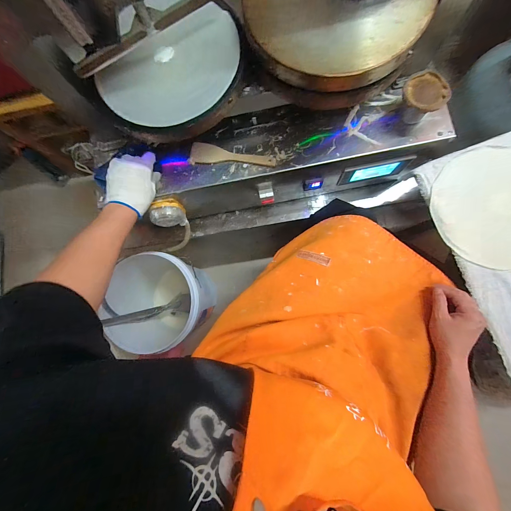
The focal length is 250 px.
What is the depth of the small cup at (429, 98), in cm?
53.6
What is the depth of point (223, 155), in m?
0.587
